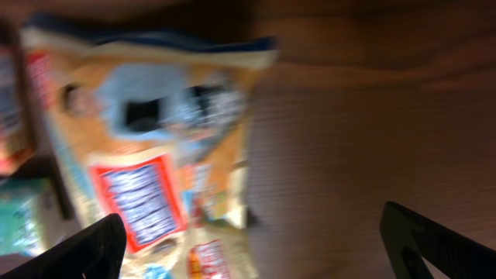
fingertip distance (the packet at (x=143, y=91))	0.092 m
